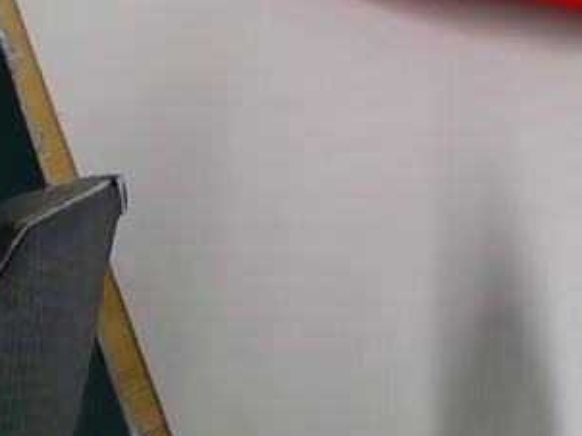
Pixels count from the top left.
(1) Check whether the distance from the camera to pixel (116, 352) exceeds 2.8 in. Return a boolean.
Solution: True
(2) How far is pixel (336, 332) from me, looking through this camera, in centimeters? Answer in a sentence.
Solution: Along the camera's viewing axis, pixel (336, 332) is 13.3 cm out.
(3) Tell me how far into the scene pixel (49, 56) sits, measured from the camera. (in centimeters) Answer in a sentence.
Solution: The distance from the camera to pixel (49, 56) is 15.4 cm.
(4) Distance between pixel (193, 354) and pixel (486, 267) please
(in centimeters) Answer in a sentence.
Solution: The Euclidean distance from pixel (193, 354) to pixel (486, 267) measures 5.5 cm.
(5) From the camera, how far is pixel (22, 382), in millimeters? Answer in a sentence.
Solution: The camera sees pixel (22, 382) at a depth of 73 mm.
